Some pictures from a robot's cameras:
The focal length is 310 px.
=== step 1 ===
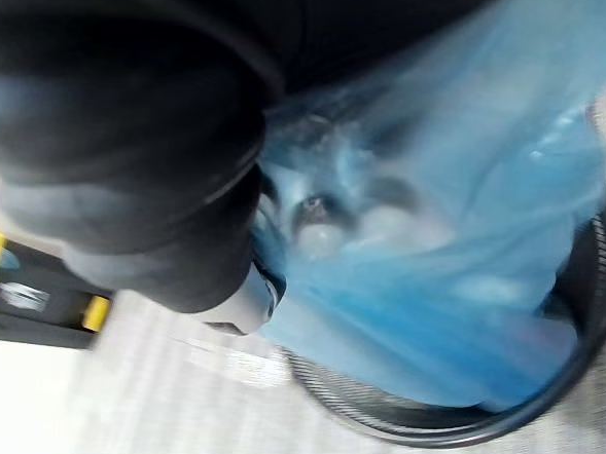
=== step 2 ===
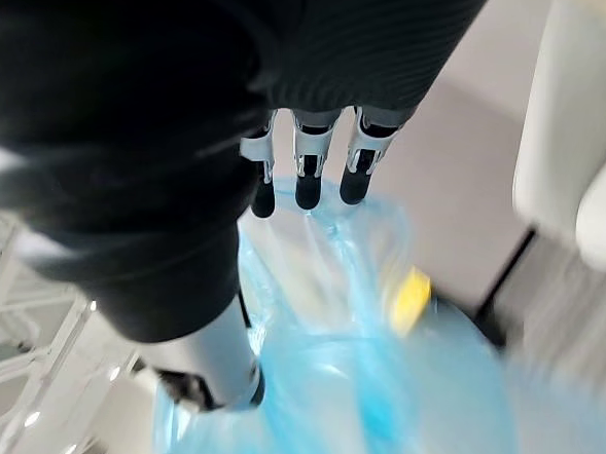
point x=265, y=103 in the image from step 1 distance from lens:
6.1 cm.
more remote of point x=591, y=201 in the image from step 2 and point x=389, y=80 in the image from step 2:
Point x=591, y=201 in the image from step 2.
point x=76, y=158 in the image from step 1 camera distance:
4.6 cm.
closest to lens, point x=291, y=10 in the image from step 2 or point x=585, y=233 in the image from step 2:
Point x=291, y=10 in the image from step 2.
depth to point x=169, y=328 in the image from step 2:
6.2 cm.
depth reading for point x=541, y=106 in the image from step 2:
79.3 cm.
